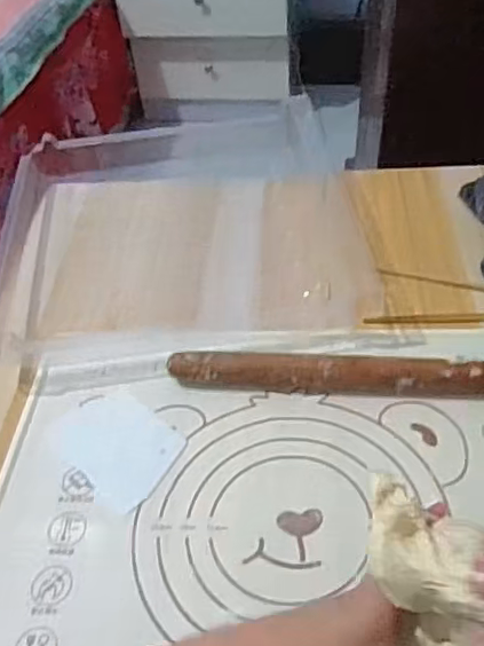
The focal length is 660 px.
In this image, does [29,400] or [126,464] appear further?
[29,400]

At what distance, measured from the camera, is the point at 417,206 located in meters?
0.758

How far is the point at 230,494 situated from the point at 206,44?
5.156 feet

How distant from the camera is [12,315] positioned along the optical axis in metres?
0.656

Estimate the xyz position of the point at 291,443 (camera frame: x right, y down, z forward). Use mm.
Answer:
(41, 101, 538)

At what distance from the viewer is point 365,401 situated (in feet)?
1.835

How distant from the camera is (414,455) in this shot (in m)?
0.517

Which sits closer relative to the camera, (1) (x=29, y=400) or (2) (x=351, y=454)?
(2) (x=351, y=454)

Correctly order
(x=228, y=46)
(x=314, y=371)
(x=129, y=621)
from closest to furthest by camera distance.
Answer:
(x=129, y=621)
(x=314, y=371)
(x=228, y=46)

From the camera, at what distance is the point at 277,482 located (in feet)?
1.679

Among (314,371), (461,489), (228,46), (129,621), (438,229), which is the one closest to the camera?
(129,621)

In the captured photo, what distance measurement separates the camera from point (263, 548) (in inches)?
18.61

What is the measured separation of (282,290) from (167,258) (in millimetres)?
136

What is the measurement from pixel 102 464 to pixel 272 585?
17.5 centimetres

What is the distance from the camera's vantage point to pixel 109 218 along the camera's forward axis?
2.554ft

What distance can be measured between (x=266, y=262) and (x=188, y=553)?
332mm

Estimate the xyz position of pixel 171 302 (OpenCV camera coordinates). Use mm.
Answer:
(-71, -18, 666)

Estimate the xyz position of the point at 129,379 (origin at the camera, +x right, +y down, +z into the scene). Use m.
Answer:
(-0.103, 0.054, 0.606)

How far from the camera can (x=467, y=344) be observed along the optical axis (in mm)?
598

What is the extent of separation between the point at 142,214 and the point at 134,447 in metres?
0.335

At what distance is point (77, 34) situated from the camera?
1537mm

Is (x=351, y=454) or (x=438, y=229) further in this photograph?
(x=438, y=229)
